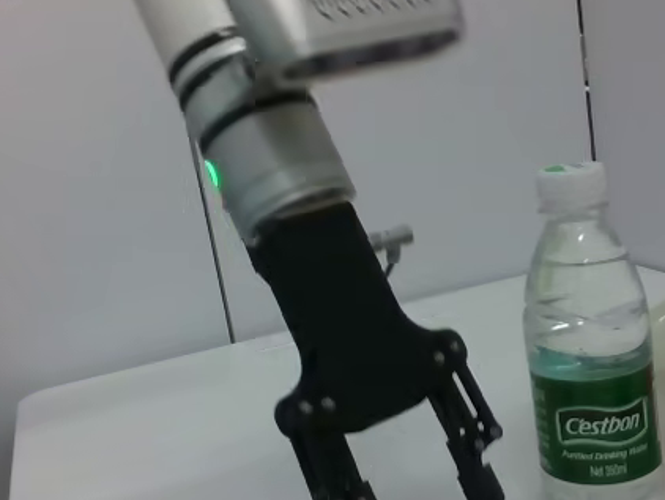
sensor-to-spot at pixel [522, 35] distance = 942 millimeters
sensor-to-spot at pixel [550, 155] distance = 975 millimeters
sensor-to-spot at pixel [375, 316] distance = 403 millimeters
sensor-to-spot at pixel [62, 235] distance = 854 millimeters
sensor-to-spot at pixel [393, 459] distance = 587 millimeters
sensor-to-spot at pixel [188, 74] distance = 411 millimeters
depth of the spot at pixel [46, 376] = 868 millimeters
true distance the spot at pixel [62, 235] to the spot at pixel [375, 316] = 520 millimeters
